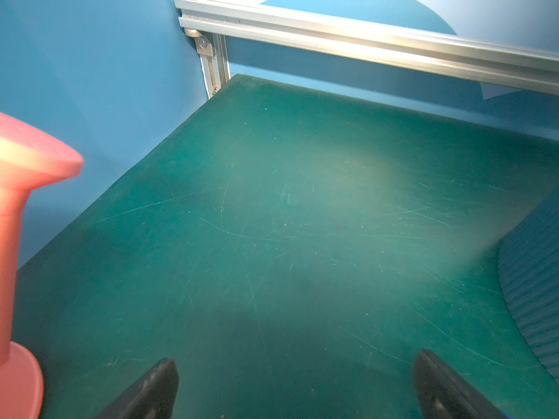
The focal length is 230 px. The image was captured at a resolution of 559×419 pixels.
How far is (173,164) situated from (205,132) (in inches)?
2.42

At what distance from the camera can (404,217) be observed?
0.225m

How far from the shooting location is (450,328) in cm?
15.9

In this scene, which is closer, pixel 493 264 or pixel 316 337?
pixel 316 337

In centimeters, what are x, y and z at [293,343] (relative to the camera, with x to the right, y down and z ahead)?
(1.0, 8.4, 15.3)

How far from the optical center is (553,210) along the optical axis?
0.525 feet

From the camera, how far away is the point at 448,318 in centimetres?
16.4

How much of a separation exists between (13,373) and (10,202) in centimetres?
9.3

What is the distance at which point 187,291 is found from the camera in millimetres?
175

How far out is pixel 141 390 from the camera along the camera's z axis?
0.242 feet

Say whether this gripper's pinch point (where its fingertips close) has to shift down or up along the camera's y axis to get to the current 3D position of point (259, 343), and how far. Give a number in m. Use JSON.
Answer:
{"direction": "down", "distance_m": 0.025}

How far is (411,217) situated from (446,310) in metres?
0.086

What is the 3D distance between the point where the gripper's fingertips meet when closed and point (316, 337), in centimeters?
7.3

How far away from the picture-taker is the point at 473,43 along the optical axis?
26.7 cm

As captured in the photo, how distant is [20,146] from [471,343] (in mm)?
258

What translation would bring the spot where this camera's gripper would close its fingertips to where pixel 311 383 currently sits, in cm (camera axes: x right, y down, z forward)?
(1.5, 4.2, 4.9)

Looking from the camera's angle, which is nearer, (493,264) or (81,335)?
(81,335)

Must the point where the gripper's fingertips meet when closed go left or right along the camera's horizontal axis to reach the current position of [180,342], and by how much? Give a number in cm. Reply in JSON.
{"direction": "left", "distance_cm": 6.9}

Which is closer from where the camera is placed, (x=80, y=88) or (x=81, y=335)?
(x=81, y=335)

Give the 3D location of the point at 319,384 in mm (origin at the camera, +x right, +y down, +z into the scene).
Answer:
(25, 101, 138)

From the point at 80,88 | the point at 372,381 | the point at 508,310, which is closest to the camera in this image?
the point at 372,381

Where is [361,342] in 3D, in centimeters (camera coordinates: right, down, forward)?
(5.6, 8.5, 15.3)

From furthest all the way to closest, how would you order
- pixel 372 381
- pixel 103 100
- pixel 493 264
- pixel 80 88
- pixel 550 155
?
1. pixel 550 155
2. pixel 103 100
3. pixel 80 88
4. pixel 493 264
5. pixel 372 381

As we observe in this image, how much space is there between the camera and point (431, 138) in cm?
31.1

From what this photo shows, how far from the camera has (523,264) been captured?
169 millimetres

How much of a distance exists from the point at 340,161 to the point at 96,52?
0.265 metres
